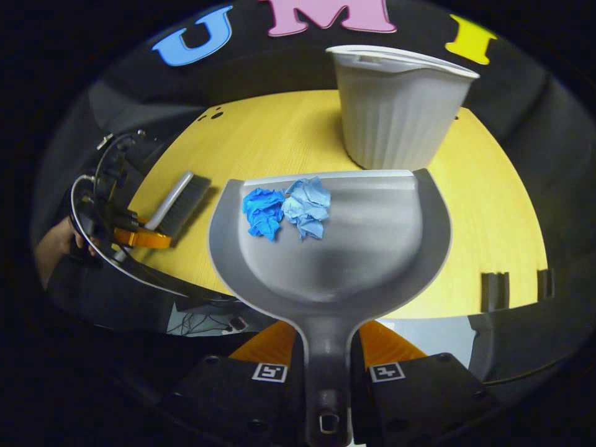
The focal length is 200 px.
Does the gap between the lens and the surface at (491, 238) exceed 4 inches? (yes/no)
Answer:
Yes
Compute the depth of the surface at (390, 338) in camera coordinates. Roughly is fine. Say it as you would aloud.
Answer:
Three inches
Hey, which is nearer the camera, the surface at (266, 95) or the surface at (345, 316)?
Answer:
The surface at (345, 316)
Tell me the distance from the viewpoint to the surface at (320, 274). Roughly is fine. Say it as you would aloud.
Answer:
Six inches
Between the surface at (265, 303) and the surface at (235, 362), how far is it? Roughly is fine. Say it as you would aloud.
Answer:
Three inches
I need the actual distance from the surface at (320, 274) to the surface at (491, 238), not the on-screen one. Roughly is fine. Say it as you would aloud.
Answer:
Twelve inches
